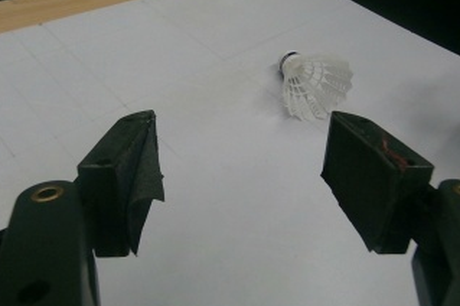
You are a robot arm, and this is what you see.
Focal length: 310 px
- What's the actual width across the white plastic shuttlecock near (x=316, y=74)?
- 0.058 m
